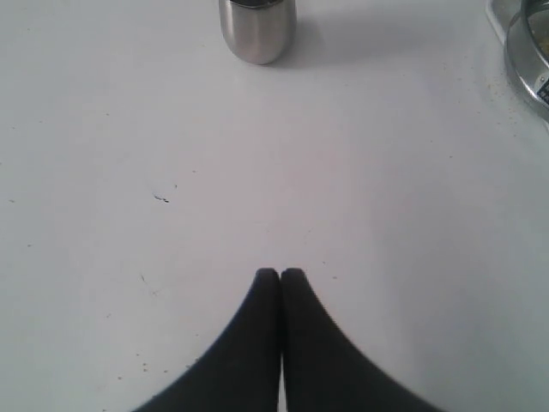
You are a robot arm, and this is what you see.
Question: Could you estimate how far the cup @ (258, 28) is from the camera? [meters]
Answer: 0.383

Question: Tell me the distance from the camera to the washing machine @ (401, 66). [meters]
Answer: Not found.

